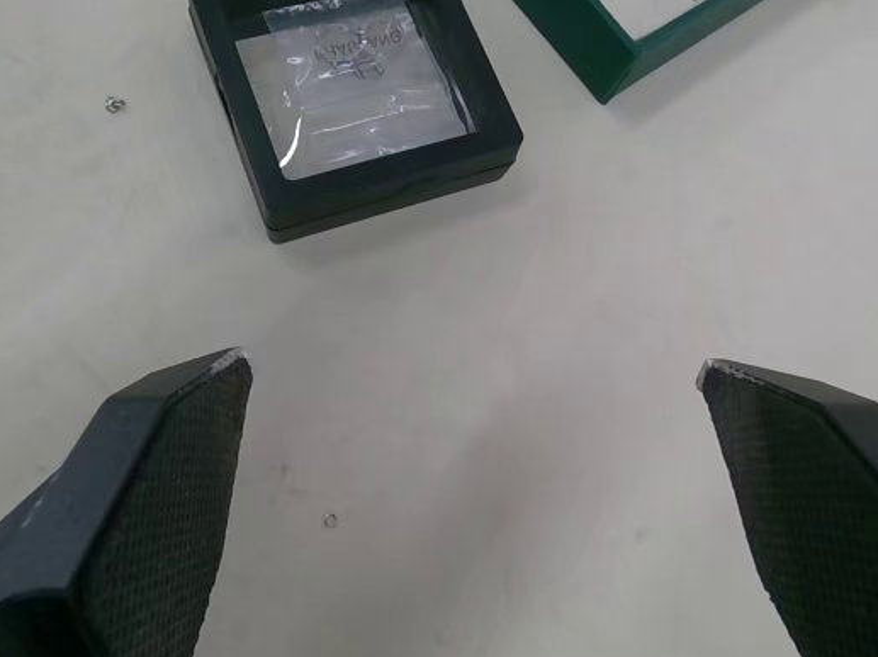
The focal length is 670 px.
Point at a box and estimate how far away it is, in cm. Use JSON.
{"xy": [231, 2], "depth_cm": 16.5}
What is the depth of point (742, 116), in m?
0.200
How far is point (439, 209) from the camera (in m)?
0.172
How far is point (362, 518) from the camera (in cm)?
14.6
